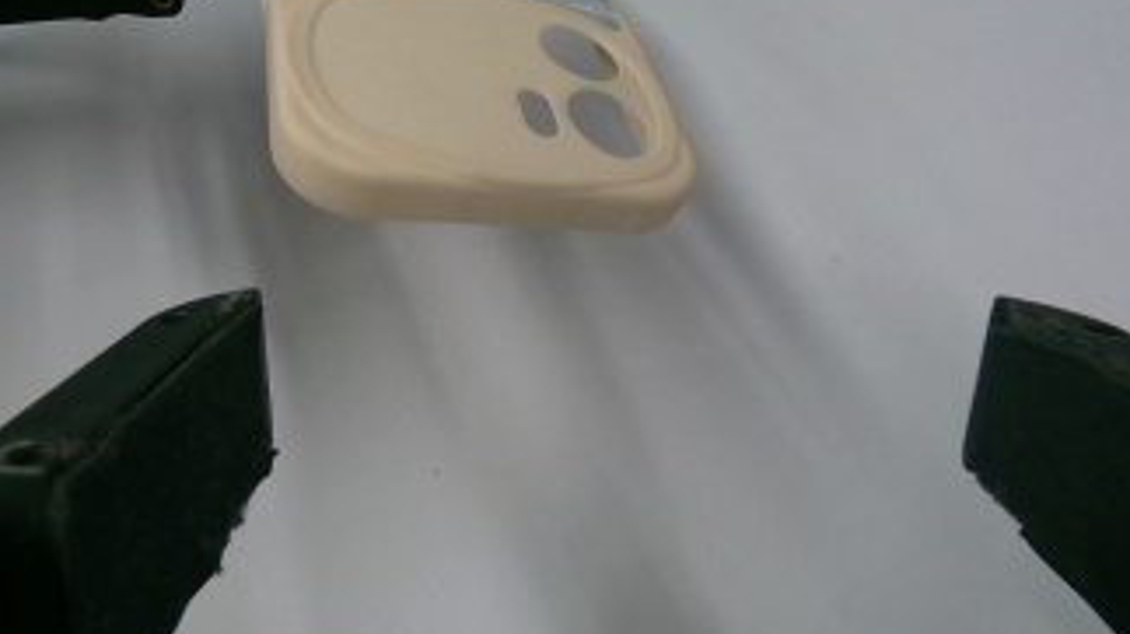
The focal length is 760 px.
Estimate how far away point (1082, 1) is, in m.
0.267
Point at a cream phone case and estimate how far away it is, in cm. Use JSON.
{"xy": [474, 110], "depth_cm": 13.3}
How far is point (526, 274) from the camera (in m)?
0.233
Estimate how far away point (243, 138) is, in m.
0.293
